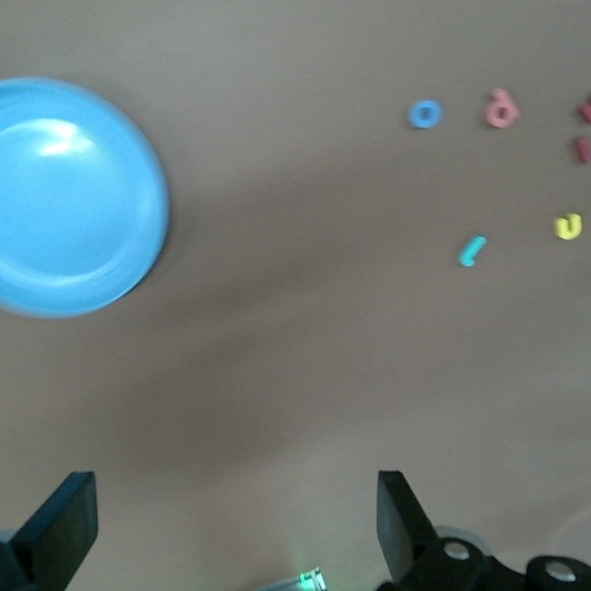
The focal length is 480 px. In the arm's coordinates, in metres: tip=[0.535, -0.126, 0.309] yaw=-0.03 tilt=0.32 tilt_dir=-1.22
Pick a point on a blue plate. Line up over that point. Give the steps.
Blue plate: pixel (43, 196)
Where the gripper would land: (215, 243)
Error right in the picture ≈ -0.148 m
Error up in the picture ≈ 0.052 m
Picture right, in the arm's axes = (cos(yaw), sin(yaw)) = (cos(-0.03), sin(-0.03)) = (1.000, -0.030)
Picture up, in the arm's axes = (-sin(yaw), cos(yaw)) = (0.030, 1.000)
Move = error right * picture right + error up * picture up = -0.148 * (1.000, -0.030) + 0.052 * (0.030, 1.000) = (-0.146, 0.056) m
New position = tip + move = (0.535, -0.126) + (-0.146, 0.056) = (0.389, -0.070) m
Length of the move = sqrt((-0.146)^2 + 0.056^2) = 0.156 m
Already lined up (within 0.02 m)? 0.156 >= 0.02, so no
